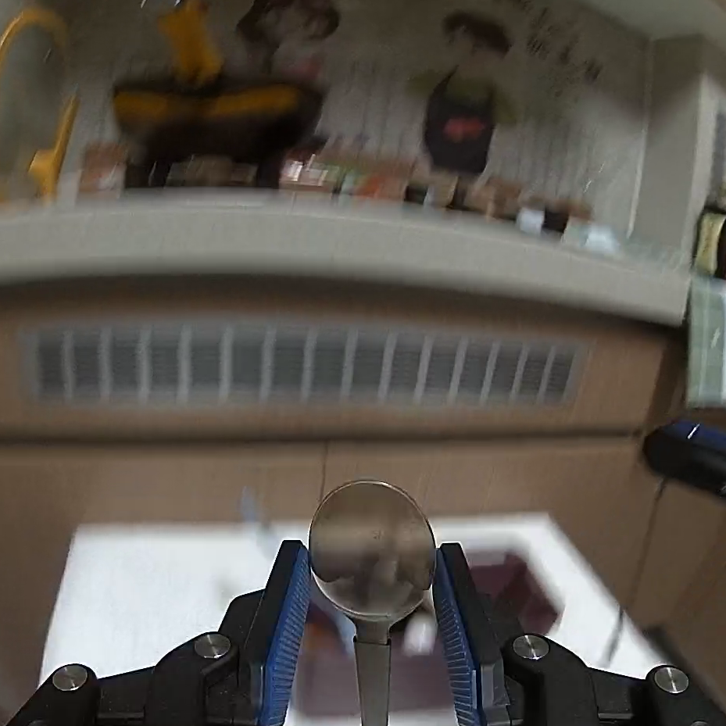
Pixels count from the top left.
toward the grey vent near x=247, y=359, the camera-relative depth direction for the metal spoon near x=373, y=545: farther
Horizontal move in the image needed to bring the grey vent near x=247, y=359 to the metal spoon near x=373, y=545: right.
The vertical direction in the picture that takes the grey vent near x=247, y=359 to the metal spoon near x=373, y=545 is down.
